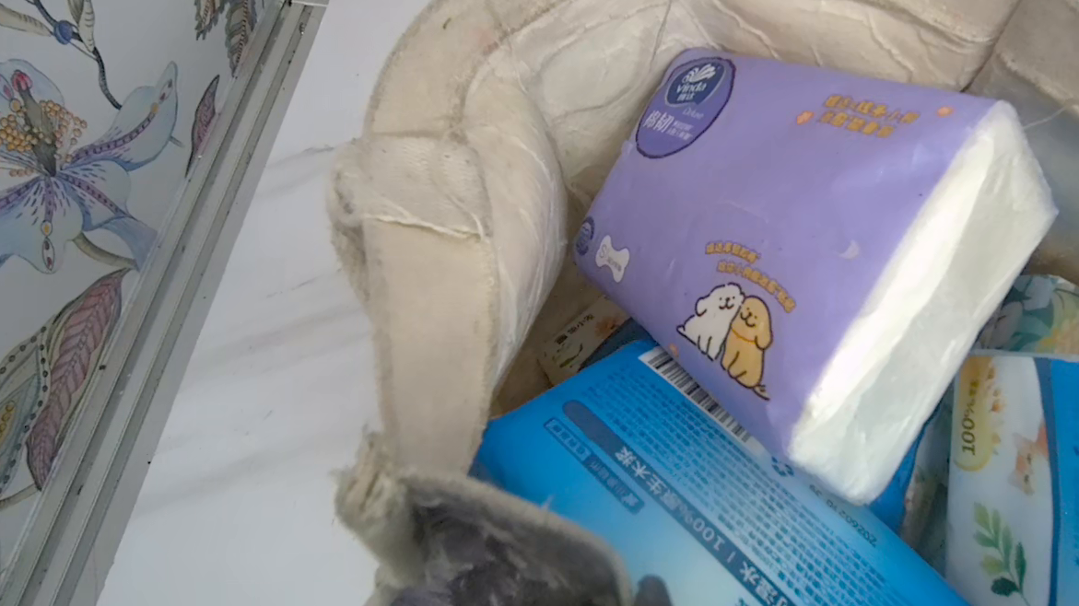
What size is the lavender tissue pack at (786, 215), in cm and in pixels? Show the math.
Real size: about 12.4 cm
Opposite edges: (639, 123), (976, 334)
Size in the image = sqrt((976 - 639)^2 + (334 - 123)^2) = 398 px
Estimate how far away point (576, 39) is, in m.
0.213
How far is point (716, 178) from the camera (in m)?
0.195
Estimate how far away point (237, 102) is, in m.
0.513
